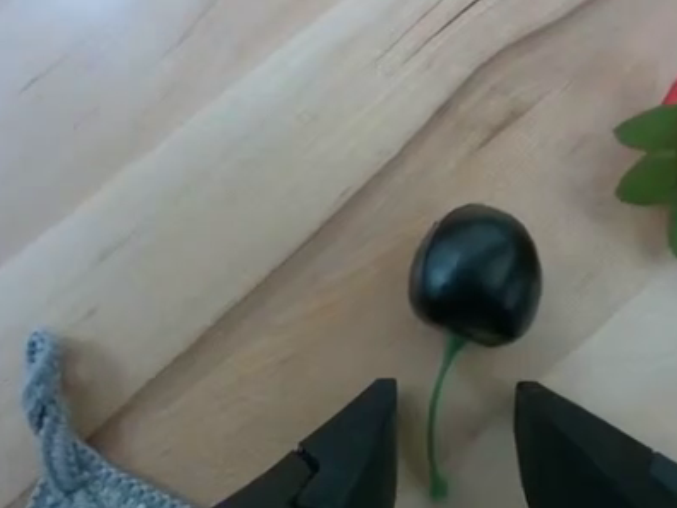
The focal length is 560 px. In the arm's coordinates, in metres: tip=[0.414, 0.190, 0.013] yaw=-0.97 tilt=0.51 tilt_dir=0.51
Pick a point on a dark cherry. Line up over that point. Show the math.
Dark cherry: pixel (477, 274)
Spot straight below the gripper: (457, 404)
Error right in the image ≈ 0.002 m
Error up in the image ≈ 0.022 m
Image right, in the arm's axes = (cos(yaw), sin(yaw)) = (cos(-0.97), sin(-0.97)) = (0.565, -0.825)
Image up, in the arm's axes = (-sin(yaw), cos(yaw)) = (0.825, 0.565)
Move = error right × image right + error up × image up = 0.002 × (0.565, -0.825) + 0.022 × (0.825, 0.565) = (0.019, 0.011) m
Target = tip + move = (0.414, 0.190) + (0.019, 0.011) = (0.433, 0.201) m
Length of the move = √(0.019² + 0.011²) = 0.022 m
Lined up to begin with (within 0.02 m)? 0.022 ≥ 0.02, so no
